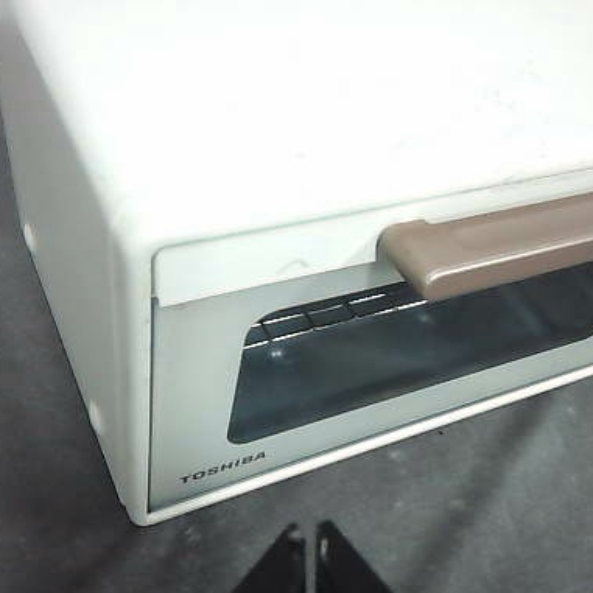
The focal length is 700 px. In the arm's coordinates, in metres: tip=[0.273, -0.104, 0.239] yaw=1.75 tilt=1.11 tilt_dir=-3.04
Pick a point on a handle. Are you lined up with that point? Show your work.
Handle: pixel (453, 257)
Spot straight below the gripper: below the picture
Offset right in the picture ≈ 0.045 m
Offset up in the picture ≈ 0.103 m
Picture right, in the arm's axes = (cos(yaw), sin(yaw)) = (cos(1.75), sin(1.75)) = (-0.178, 0.984)
Picture up, in the arm's axes = (-sin(yaw), cos(yaw)) = (-0.984, -0.178)
Move = offset right × picture right + offset up × picture up = 0.045 × (-0.178, 0.984) + 0.103 × (-0.984, -0.178) = (-0.109, 0.026) m
Target = tip + move = (0.273, -0.104) + (-0.109, 0.026) = (0.164, -0.078) m
Distance to move = √((-0.109)² + 0.026²) = 0.112 m
Lined up (within 0.02 m)? 0.112 ≥ 0.02, so no
